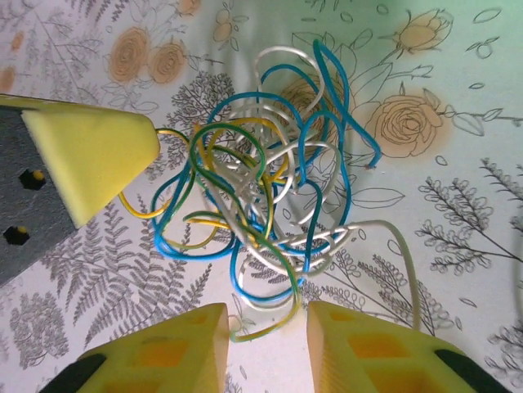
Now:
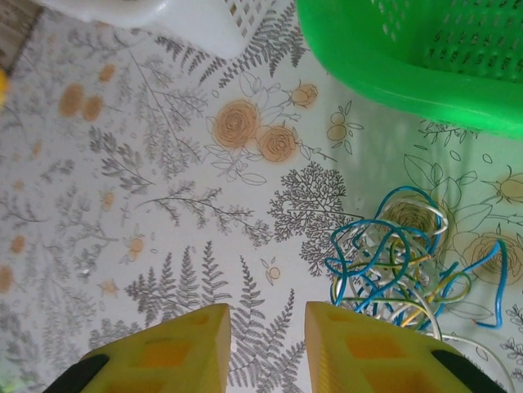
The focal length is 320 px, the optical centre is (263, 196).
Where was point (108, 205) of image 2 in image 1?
hidden
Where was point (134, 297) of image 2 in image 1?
[47, 265]
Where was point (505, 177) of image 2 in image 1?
[404, 24]
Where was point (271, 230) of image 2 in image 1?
[165, 158]
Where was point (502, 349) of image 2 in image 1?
[418, 236]
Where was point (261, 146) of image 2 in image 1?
[152, 70]
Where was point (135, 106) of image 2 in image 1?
[41, 65]
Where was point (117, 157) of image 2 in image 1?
hidden
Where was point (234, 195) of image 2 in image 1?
hidden
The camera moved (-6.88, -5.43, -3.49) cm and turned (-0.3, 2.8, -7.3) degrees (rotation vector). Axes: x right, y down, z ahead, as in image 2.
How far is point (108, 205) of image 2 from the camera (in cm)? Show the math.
Same point in image 1: hidden, so can't triangulate
Depth ~ 28.9 cm
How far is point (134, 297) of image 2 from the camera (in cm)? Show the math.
Same point in image 1: (47, 265)
Lens distortion: small
Without the rotation = (47, 265) rotated by (0.3, -2.8, 7.3) degrees = (16, 236)
Parallax in x = 16 - 134 = -118 px
Pixels from centre = 16 - 263 = -247 px
Depth = (focal length * move right - pixels from centre * move ahead) / parallax = (320 * (-6.88) - (-247) * (-3.49)) / (-118) = (-2201.6 - 862.03) / (-118) = -3063.63 / (-118) = 26.0 cm
